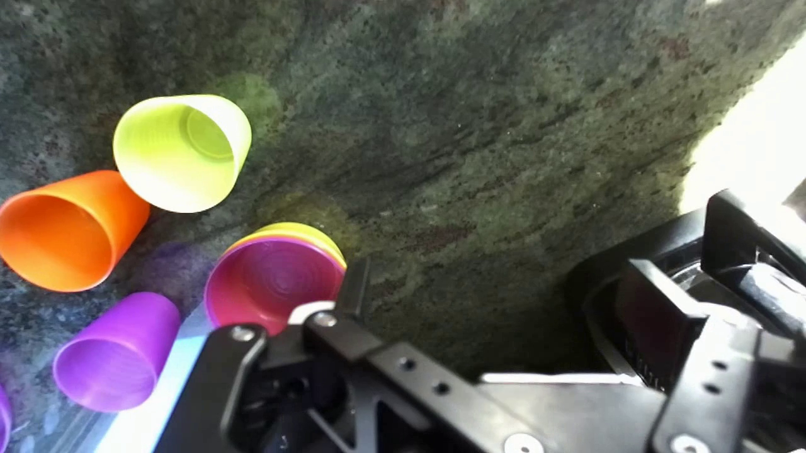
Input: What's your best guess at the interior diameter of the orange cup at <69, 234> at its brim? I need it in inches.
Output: 3
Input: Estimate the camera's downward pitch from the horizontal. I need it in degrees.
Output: 65
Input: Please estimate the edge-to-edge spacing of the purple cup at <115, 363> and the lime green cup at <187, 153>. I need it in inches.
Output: 5
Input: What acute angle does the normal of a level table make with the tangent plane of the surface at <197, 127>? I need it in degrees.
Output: 85
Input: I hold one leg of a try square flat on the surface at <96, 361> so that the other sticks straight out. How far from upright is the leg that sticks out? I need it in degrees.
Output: 36
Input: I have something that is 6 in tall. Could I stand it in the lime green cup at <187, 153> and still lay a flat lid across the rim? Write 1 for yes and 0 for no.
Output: 0
